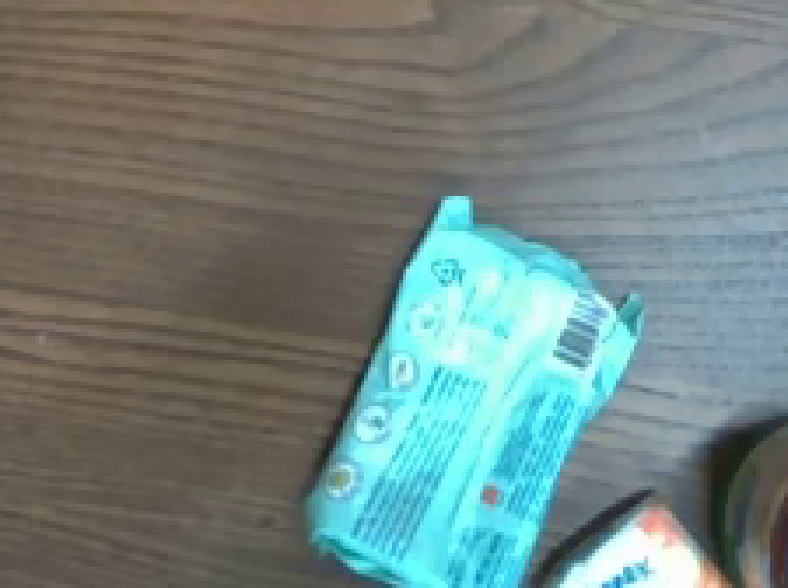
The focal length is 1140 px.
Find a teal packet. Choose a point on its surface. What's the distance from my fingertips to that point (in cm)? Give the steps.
Where the fingertips would meet: at (496, 559), depth ≈ 9.5 cm
Teal packet: at (509, 344), depth ≈ 36.6 cm
Forward = object depth − fingertip depth = 36.6 − 9.5 = 27.1 cm
Right of the fingertips ≈ 0.1 cm
Down from the fingertips ≈ 2.6 cm
Distance = √(forward² + right² + down²) = √(27.1² + 0.1² + 2.6²) = 27.2 cm
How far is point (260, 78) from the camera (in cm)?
40.2
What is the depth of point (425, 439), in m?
0.356
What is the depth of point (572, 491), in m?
0.379
